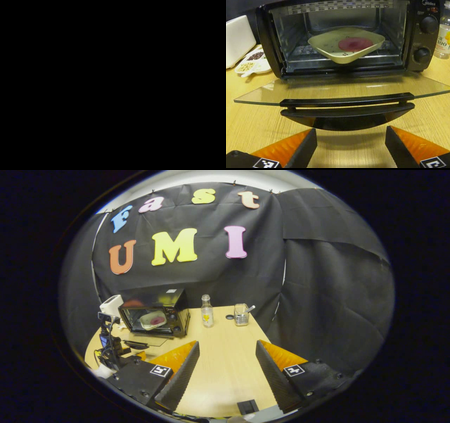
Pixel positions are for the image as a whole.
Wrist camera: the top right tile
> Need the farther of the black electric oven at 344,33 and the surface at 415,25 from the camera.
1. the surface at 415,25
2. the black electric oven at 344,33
2
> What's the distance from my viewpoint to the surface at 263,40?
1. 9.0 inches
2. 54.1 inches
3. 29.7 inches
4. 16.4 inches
1
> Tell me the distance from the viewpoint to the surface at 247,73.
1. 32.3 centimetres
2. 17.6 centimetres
1
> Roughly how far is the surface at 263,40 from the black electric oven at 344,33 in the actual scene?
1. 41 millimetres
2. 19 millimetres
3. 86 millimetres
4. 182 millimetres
4
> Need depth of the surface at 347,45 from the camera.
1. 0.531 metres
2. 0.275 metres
2
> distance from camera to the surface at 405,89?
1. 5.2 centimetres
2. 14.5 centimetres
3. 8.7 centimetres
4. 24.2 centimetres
4
